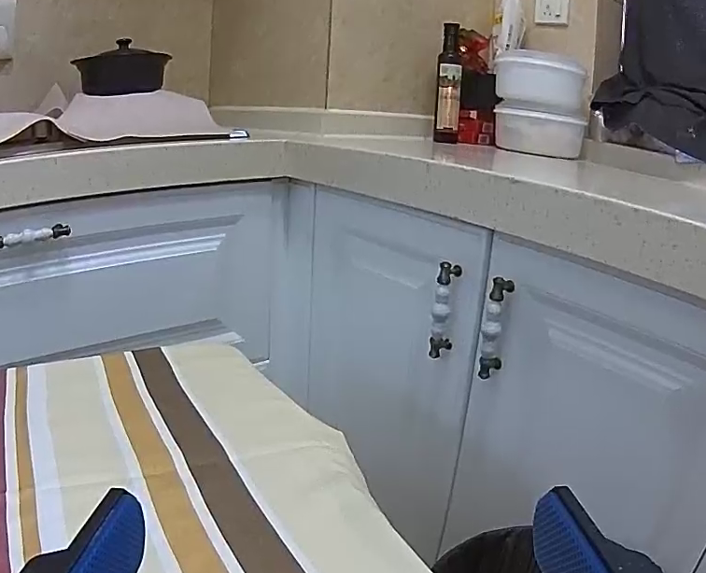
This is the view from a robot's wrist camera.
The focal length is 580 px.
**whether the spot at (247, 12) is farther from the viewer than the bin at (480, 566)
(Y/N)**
Y.

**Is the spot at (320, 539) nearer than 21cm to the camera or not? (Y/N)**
N.

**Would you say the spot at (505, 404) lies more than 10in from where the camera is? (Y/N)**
Y.

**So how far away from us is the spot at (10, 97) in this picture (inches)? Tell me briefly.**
The distance between the lens and the spot at (10, 97) is 41.3in.

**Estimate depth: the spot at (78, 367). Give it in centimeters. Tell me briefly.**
Along the camera's viewing axis, the spot at (78, 367) is 49.4cm out.

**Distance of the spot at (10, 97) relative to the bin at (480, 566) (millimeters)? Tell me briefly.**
A straight line from the bin at (480, 566) to the spot at (10, 97) would be 1240mm long.

